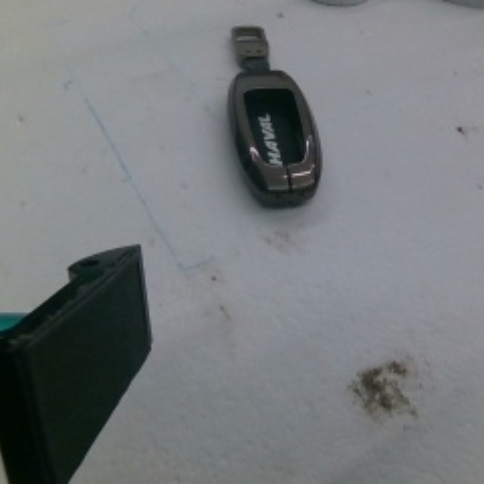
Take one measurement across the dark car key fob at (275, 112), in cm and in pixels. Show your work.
Real size ≈ 3.9 cm
Opposite edges: (231, 124), (307, 105)
Apparent size = sqrt((307 - 231)^2 + (124 - 105)^2) = 78 px
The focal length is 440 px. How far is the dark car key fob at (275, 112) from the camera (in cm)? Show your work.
Distance from the camera = focal length * real size / apparent size = 440 * 3.9 / 78 = 22.0 cm
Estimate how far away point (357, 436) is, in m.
0.141
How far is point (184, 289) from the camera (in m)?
0.168
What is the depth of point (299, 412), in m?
0.144
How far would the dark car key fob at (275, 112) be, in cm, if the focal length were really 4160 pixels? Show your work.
Distance from the camera = focal length * real size / apparent size = 4160 * 3.9 / 78 = 208.0 cm
